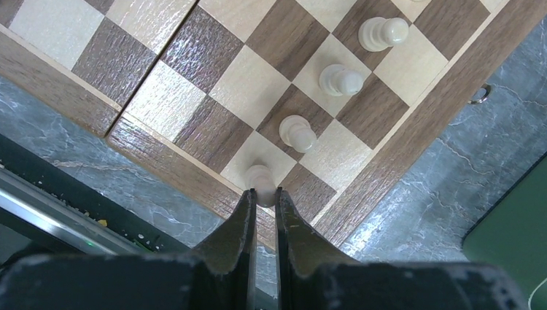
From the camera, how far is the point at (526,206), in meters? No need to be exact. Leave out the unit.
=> 0.21
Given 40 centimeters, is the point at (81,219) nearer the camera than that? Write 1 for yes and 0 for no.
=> 1
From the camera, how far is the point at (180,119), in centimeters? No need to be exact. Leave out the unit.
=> 16
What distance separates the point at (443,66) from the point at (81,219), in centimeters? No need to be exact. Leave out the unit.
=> 24
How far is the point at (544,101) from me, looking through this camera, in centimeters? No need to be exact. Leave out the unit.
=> 21
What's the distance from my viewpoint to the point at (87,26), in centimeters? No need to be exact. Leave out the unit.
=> 14
